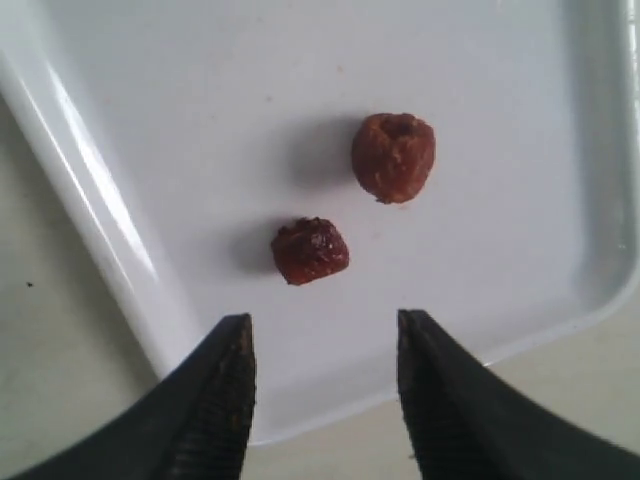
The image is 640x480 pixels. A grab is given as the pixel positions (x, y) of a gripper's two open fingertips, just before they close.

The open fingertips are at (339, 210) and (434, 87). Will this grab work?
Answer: Yes

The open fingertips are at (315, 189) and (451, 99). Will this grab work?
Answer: Yes

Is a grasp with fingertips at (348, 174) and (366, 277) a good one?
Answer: No

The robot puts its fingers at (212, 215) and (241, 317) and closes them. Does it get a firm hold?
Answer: No

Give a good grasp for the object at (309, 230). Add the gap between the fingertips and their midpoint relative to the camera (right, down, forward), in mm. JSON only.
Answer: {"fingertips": [[287, 195], [325, 288]], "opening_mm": 40, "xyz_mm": [-4, 9, 174]}

